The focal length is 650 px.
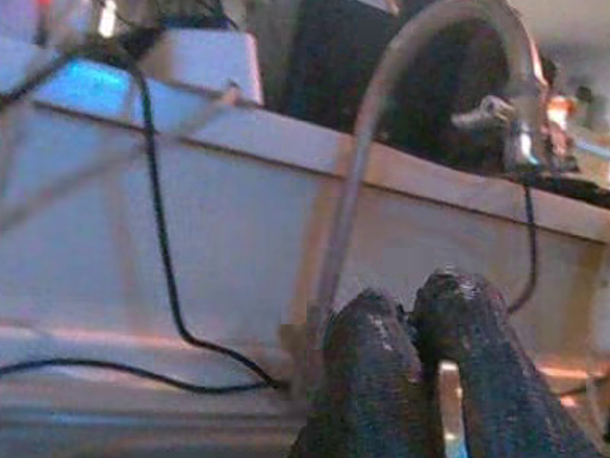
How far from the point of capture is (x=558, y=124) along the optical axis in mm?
368

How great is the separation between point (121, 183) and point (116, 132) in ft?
0.124

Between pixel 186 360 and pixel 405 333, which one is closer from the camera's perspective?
pixel 405 333

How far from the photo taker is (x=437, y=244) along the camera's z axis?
63.5 cm

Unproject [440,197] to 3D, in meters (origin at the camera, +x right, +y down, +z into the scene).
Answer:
(0.132, -0.029, 0.609)

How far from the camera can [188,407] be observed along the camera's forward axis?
19.26 inches

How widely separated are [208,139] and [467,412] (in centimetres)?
45.2

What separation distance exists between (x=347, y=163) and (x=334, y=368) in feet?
1.496

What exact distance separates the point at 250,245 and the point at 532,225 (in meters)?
0.297

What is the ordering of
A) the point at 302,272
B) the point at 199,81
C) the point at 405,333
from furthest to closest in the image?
the point at 302,272, the point at 199,81, the point at 405,333

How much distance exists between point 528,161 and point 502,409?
0.321 metres

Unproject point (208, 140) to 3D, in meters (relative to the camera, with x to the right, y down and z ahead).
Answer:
(-0.072, -0.066, 0.499)

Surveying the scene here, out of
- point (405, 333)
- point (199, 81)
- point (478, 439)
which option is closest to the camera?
point (478, 439)

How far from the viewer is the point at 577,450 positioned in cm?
5.9

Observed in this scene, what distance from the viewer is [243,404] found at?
1.697 ft

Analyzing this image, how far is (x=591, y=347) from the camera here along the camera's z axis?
2.004 ft

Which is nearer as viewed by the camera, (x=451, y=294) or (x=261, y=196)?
(x=451, y=294)

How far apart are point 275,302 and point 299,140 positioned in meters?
0.144

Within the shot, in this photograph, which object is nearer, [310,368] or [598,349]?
[310,368]

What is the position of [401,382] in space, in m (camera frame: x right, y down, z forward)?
(0.011, 0.017, 0.070)

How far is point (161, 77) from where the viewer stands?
474 mm

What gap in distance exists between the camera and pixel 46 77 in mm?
425

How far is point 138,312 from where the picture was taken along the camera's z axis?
519 mm
